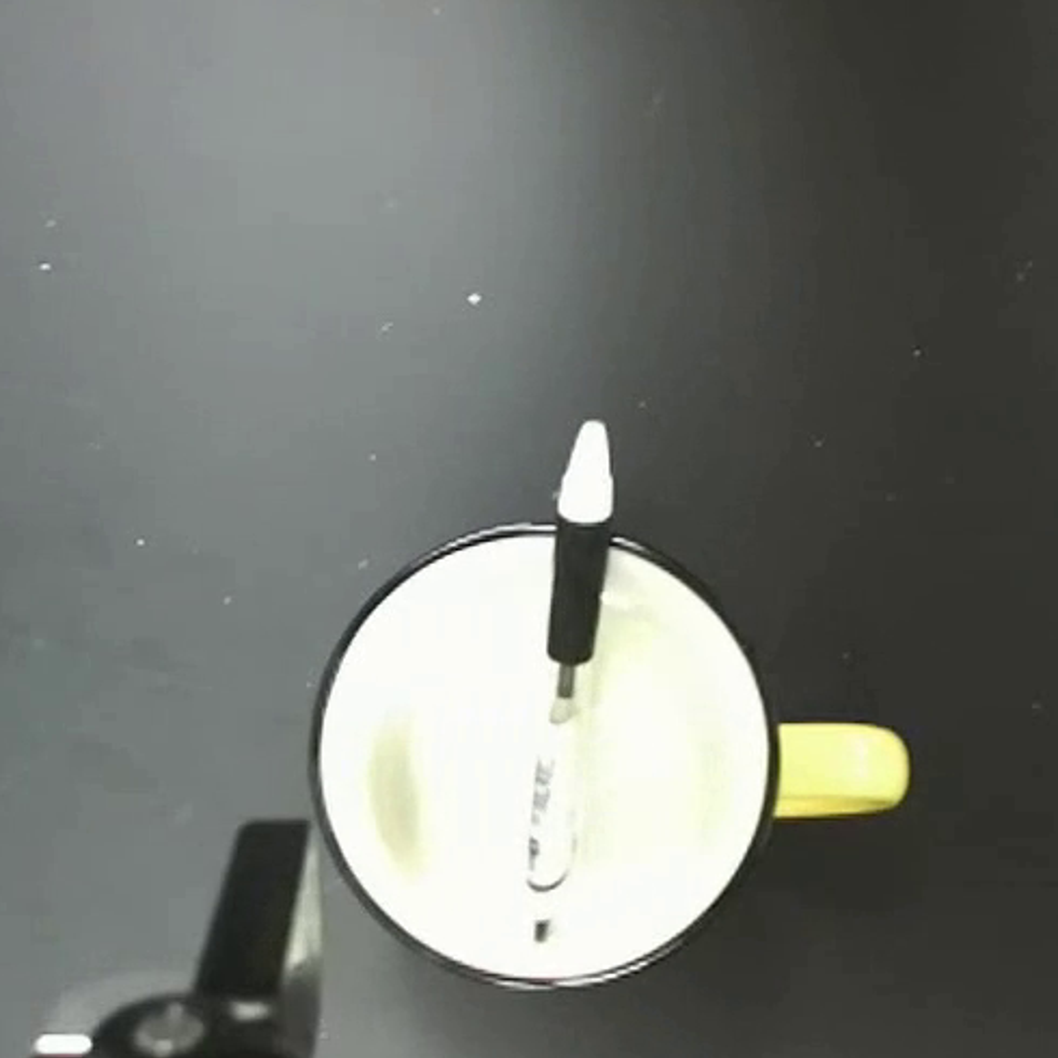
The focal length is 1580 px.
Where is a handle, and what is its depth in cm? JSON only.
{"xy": [843, 758], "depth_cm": 33.0}
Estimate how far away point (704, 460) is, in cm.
41.8
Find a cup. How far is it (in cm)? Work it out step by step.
Position in the image: (430, 720)
Endpoints: (449, 542), (698, 924)
Apparent size = sqrt((698 - 449)^2 + (924 - 542)^2) = 456 px
Physical size ≈ 9.3 cm
Depth = focal length * physical size / apparent size = 1580 * 9.3 / 456 = 32.2 cm
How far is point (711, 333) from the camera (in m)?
0.424
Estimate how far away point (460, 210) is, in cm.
43.5
